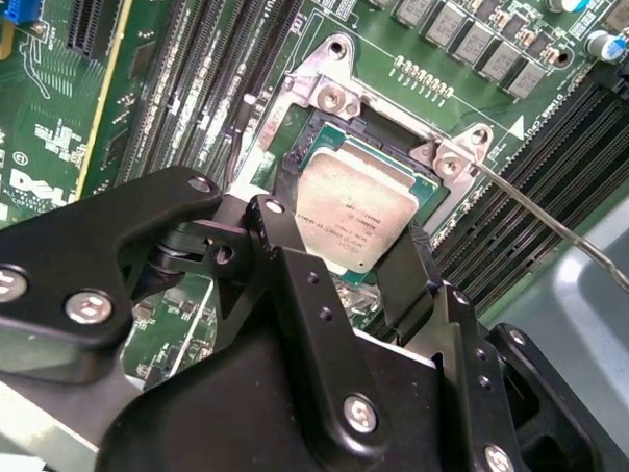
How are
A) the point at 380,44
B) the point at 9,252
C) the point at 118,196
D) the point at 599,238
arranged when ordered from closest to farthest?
the point at 9,252, the point at 118,196, the point at 380,44, the point at 599,238

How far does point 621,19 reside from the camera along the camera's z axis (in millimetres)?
117

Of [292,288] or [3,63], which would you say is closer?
[292,288]

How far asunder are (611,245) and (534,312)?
0.038m

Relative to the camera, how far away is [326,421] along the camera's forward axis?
61 millimetres

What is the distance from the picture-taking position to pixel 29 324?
5.8 centimetres

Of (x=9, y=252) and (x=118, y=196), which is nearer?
(x=9, y=252)

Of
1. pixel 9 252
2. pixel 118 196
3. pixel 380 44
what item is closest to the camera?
pixel 9 252

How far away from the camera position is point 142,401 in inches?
2.38

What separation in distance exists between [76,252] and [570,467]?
10.9cm

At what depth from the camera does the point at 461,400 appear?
8.1 centimetres

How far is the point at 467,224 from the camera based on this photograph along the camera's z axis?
158mm

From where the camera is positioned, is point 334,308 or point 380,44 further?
point 380,44

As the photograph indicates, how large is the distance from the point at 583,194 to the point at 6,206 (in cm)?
21.8

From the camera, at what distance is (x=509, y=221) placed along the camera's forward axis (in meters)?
0.156

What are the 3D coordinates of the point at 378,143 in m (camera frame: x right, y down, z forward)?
(0.022, -0.031, 0.140)

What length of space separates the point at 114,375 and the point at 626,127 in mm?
161

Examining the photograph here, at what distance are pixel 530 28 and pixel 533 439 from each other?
113 mm

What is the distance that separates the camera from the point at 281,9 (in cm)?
12.0

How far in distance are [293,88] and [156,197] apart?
0.060 metres

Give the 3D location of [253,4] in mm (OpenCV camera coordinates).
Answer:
(-18, -67, 119)

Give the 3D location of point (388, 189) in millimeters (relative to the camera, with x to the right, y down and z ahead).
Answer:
(25, -16, 139)

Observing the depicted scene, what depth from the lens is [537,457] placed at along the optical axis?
94 millimetres
